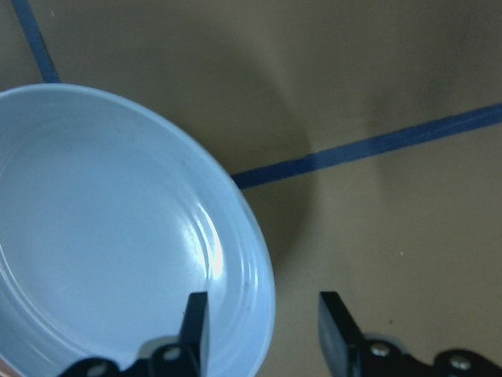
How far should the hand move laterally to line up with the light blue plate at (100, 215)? Left 3.6 inches.
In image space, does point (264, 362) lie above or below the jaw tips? Below.
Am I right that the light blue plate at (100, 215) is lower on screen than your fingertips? No.
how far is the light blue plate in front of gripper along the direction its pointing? Roughly 3.0 inches.
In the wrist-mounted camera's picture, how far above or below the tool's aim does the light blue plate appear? Up 0.9 inches.
